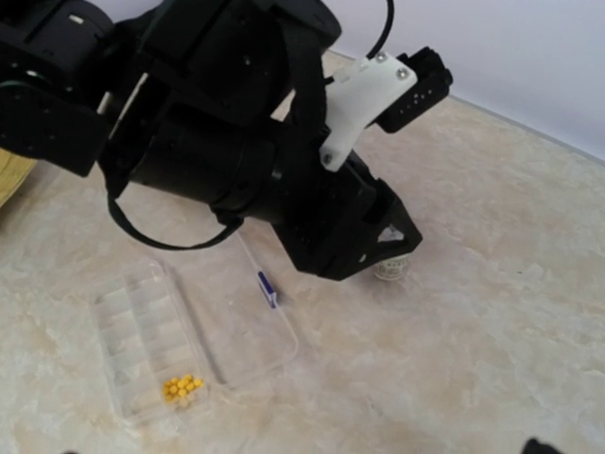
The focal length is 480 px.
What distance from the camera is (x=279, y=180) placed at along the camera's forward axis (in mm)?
256

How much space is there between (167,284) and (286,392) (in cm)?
13.7

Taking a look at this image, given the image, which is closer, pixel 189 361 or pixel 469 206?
pixel 189 361

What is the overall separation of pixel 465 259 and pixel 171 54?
0.999 ft

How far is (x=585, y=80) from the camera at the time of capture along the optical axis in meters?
0.491

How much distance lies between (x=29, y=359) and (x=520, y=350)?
1.228 ft

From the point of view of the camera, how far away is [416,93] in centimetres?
26.5

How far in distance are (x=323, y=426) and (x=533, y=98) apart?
0.467 m

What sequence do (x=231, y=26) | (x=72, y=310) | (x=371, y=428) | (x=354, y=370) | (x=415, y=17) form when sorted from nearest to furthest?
(x=231, y=26)
(x=371, y=428)
(x=354, y=370)
(x=72, y=310)
(x=415, y=17)

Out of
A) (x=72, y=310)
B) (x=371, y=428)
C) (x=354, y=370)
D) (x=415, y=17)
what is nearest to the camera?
(x=371, y=428)

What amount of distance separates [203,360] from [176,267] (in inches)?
3.71

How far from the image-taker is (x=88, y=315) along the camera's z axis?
366 millimetres

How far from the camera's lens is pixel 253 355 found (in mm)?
342

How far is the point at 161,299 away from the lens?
1.239 ft

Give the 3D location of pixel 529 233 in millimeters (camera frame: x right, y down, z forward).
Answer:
(215, 6, 421)

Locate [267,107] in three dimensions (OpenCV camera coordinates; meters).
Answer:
(-0.014, -0.053, 0.212)

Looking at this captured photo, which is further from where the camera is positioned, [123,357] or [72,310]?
[72,310]

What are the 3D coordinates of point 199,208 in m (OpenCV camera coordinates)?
(-0.092, -0.018, 0.450)

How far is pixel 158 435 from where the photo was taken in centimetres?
29.9

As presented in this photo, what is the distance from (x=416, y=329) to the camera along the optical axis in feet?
1.163

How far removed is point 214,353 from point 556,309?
0.273 m

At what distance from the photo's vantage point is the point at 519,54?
20.87 inches

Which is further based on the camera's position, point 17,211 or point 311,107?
point 17,211
